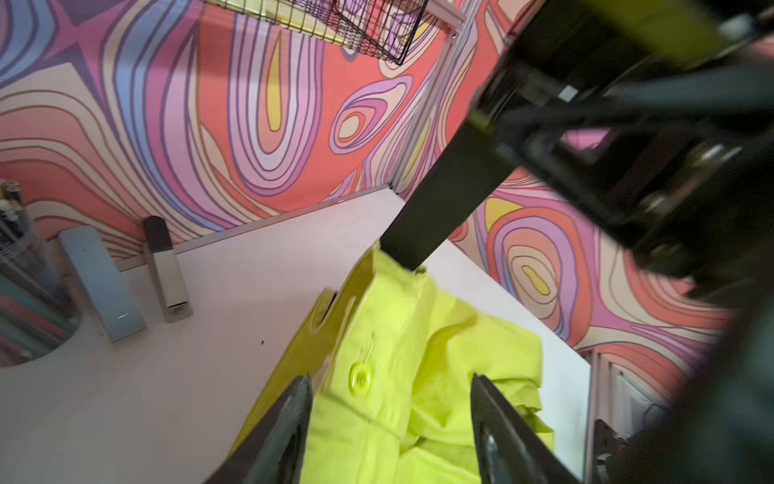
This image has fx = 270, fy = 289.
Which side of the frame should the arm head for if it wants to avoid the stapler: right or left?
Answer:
right
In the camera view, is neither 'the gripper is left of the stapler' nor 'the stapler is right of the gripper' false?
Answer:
no
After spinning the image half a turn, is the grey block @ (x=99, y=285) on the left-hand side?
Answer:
no
